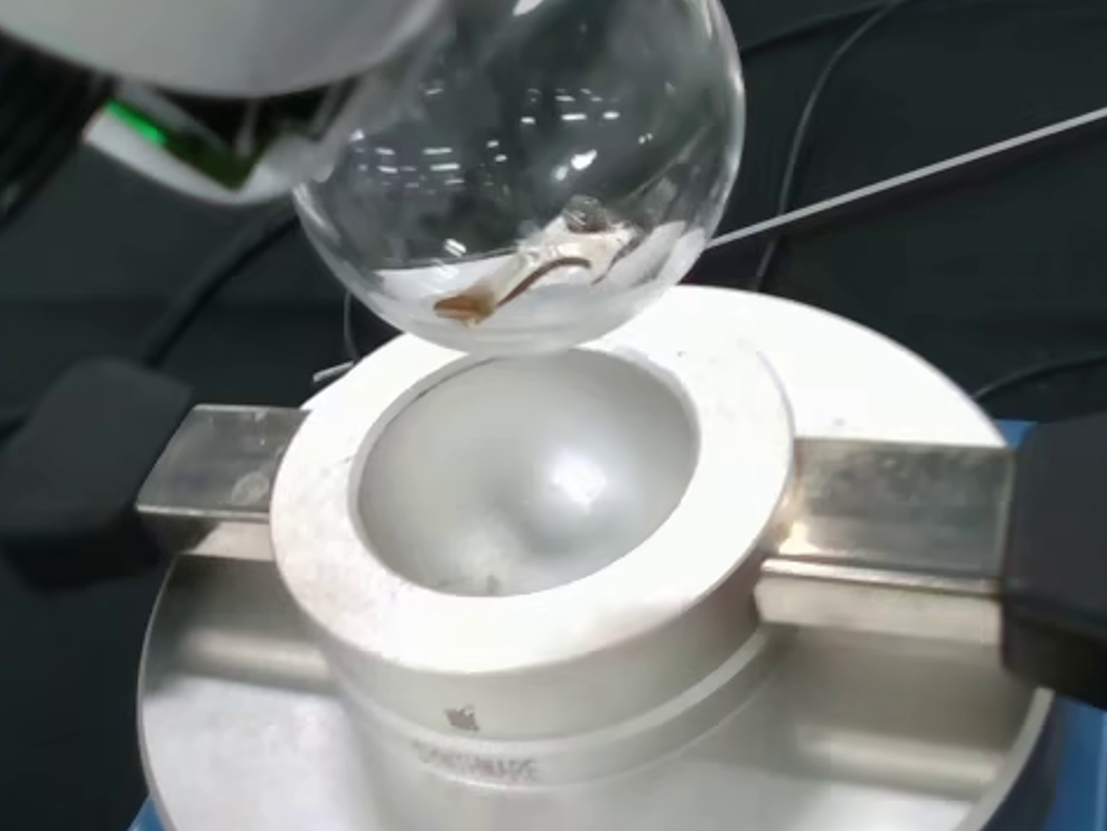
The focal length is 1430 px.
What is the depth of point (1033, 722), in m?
0.180
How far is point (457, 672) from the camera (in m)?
0.177
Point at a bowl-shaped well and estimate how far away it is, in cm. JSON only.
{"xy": [534, 476], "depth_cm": 20.8}
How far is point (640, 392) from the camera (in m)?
0.205
